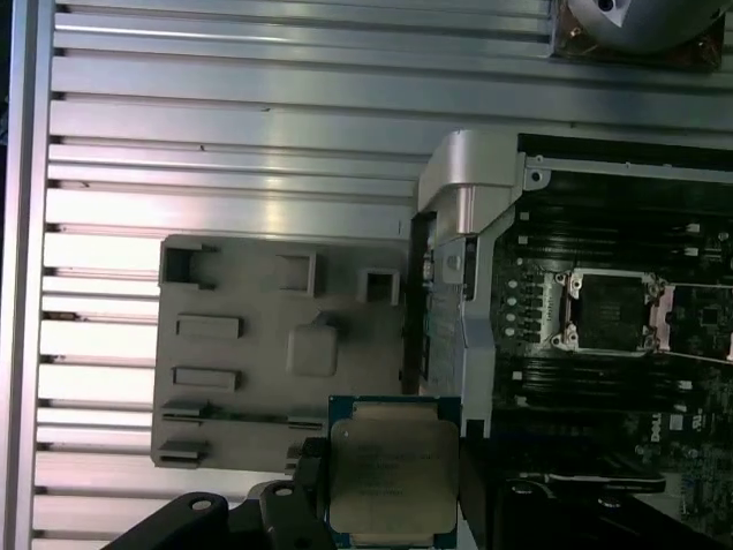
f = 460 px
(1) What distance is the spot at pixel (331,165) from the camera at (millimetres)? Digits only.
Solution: 417
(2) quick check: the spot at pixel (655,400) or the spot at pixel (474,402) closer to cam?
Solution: spot at pixel (474,402)
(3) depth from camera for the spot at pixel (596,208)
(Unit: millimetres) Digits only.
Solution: 400
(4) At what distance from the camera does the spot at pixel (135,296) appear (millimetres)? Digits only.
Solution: 411
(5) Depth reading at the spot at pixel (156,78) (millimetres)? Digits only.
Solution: 413
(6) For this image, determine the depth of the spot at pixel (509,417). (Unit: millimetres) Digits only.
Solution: 400
